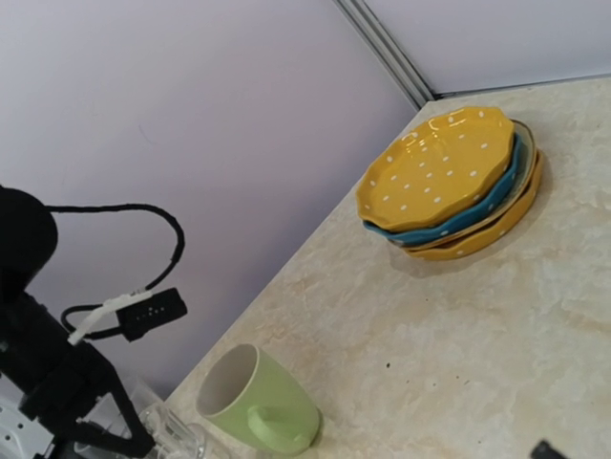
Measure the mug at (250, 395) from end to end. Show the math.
Real span ~ 12.0 cm
Endpoints: (211, 369), (315, 439)
Span in the image = sqrt((315 - 211)**2 + (439 - 369)**2) = 125 px
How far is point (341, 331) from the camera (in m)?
0.54
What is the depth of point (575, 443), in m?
0.28
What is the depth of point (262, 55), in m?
0.76
